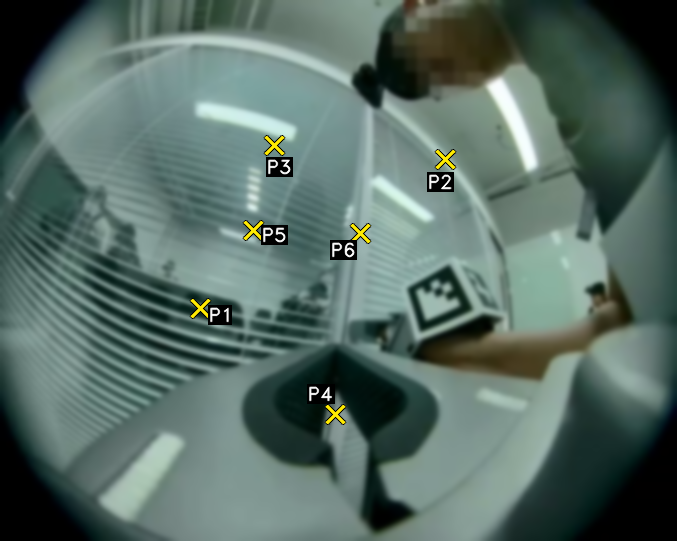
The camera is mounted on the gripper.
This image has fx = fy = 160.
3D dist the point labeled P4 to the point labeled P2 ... 1.636 metres
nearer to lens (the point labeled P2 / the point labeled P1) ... the point labeled P1
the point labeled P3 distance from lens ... 0.331 metres
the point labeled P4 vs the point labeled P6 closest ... the point labeled P4
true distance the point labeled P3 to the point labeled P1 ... 0.406 metres
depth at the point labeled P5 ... 0.273 metres
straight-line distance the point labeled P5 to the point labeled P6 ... 0.223 metres
